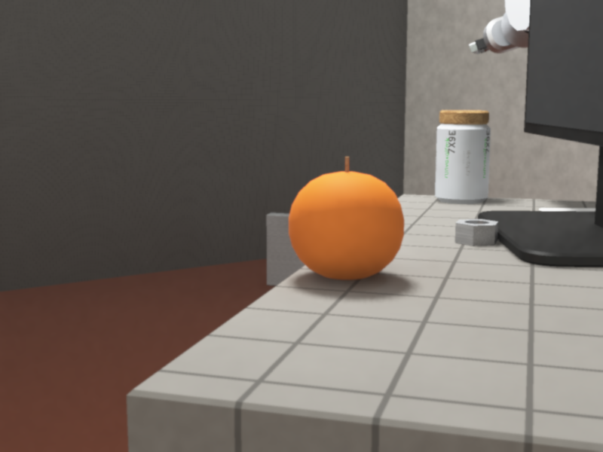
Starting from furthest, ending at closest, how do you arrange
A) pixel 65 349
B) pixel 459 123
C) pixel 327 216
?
pixel 65 349, pixel 459 123, pixel 327 216

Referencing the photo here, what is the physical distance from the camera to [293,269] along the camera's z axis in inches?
146.27

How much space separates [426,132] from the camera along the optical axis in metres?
4.648

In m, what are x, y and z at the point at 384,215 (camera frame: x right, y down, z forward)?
(0.051, -0.007, 0.491)

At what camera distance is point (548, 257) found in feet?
1.837

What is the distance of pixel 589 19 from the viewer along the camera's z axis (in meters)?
0.678

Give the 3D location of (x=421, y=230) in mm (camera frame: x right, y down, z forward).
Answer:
(109, 4, 714)

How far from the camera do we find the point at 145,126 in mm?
3908

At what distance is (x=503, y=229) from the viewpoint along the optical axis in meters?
0.660

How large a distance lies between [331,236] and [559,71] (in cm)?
39.6

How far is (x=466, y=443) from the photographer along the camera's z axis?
0.286 meters

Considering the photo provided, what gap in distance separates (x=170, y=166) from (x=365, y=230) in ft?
11.839

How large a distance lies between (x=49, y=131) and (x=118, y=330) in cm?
114.4

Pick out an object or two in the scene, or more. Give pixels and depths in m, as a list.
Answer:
- nut (476,232): 0.638 m

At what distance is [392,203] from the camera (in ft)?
1.640

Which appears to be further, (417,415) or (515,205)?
(515,205)

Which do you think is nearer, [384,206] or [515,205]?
[384,206]

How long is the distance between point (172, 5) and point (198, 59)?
29.1 cm
